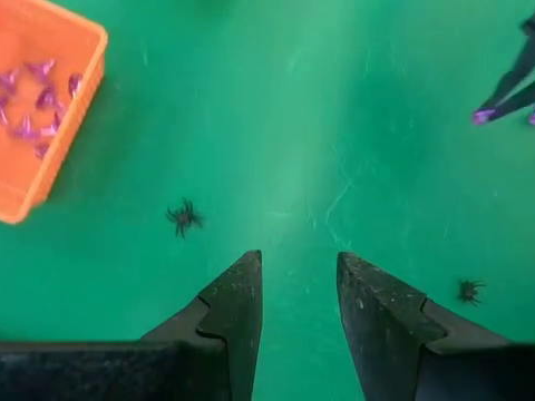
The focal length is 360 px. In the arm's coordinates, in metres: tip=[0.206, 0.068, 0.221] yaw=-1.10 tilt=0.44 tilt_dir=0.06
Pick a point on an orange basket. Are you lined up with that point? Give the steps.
Orange basket: pixel (15, 189)
Going straight down, the gripper lands at: (234, 239)
Gap right in the picture ≈ -0.179 m
Gap up in the picture ≈ 0.042 m
Picture right, in the arm's axes = (cos(yaw), sin(yaw)) = (cos(-1.10), sin(-1.10)) = (0.454, -0.891)
Picture up, in the arm's axes = (-sin(yaw), cos(yaw)) = (0.891, 0.454)
Move = gap right × picture right + gap up × picture up = -0.179 × (0.454, -0.891) + 0.042 × (0.891, 0.454) = (-0.044, 0.179) m
New position = tip + move = (0.206, 0.068) + (-0.044, 0.179) = (0.162, 0.247) m
Length of the move = √((-0.044)² + 0.179²) = 0.184 m
Lined up (within 0.02 m)? 0.184 ≥ 0.02, so no
